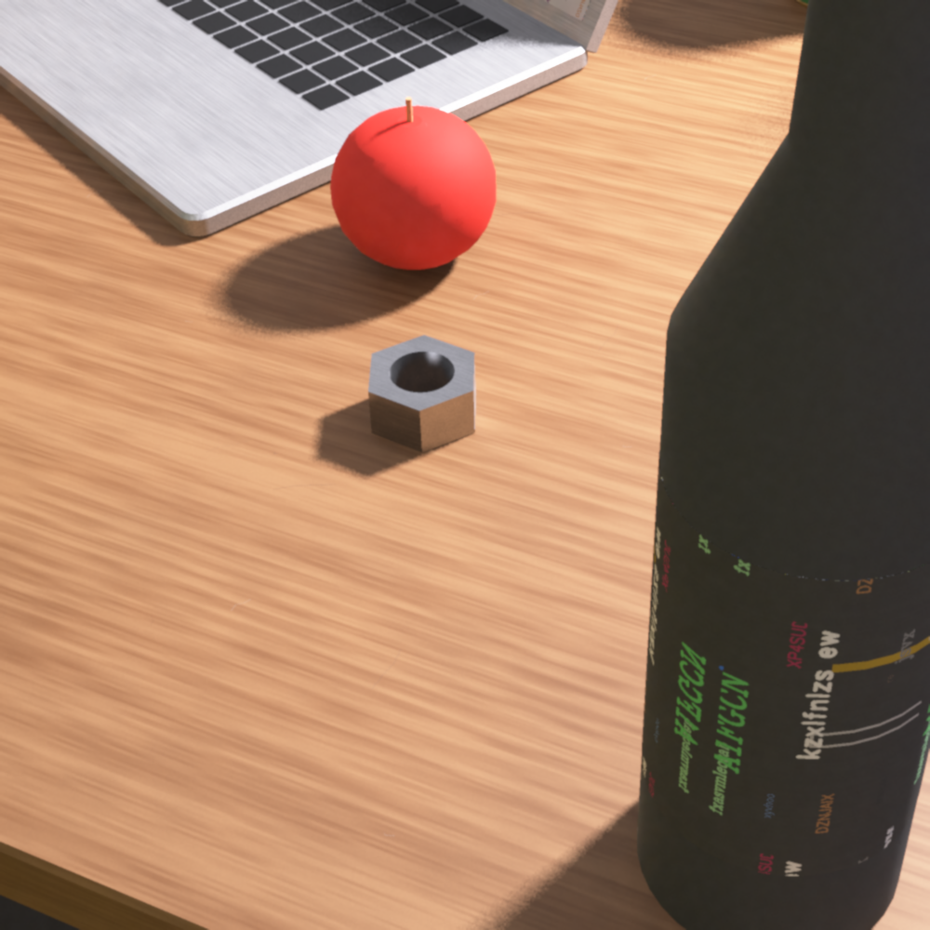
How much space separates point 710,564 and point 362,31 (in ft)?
1.726

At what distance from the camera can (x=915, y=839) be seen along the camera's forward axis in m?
0.516

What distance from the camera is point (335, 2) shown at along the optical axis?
88.3 centimetres

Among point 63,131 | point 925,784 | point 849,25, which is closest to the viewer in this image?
point 849,25

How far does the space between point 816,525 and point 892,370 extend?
0.130 feet

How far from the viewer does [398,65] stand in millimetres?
834

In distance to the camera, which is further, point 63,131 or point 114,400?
point 63,131

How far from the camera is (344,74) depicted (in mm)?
831

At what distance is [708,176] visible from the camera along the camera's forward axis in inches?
30.70

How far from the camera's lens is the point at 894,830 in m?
0.464

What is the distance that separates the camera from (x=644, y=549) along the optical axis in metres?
0.608

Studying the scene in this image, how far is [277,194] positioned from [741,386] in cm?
43.4

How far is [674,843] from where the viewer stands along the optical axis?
0.477 meters

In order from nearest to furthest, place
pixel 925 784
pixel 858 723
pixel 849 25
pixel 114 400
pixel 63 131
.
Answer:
pixel 849 25 < pixel 858 723 < pixel 925 784 < pixel 114 400 < pixel 63 131

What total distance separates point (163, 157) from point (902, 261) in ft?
1.621

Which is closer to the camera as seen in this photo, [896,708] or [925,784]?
[896,708]

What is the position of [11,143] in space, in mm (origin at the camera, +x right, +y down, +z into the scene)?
(-210, -149, 817)

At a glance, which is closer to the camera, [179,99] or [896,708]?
[896,708]

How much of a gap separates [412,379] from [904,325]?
33.2 centimetres

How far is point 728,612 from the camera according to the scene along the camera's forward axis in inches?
15.97

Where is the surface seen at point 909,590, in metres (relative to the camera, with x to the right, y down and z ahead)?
(0.099, 0.028, 0.393)

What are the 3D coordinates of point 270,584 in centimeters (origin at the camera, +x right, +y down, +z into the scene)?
(-6.6, 4.1, 60.1)

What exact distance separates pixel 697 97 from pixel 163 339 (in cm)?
28.9
